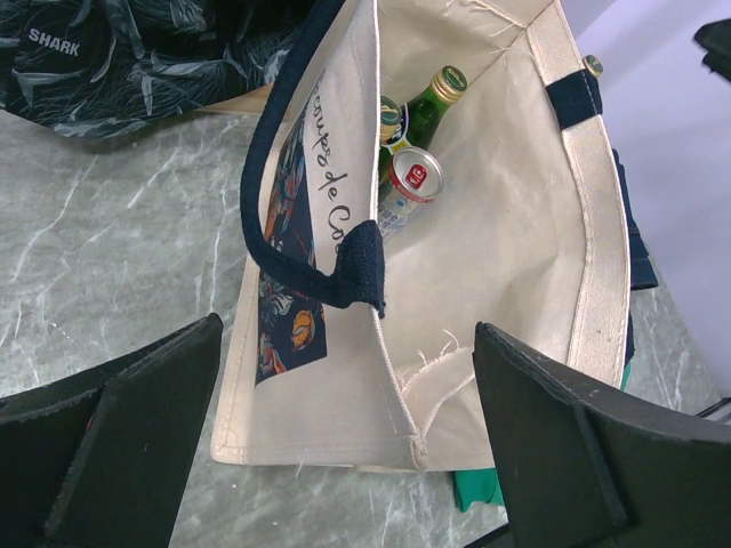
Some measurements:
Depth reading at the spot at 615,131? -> Around 83 centimeters.
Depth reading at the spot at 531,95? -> Around 33 centimeters.
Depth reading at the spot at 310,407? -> Around 26 centimeters.
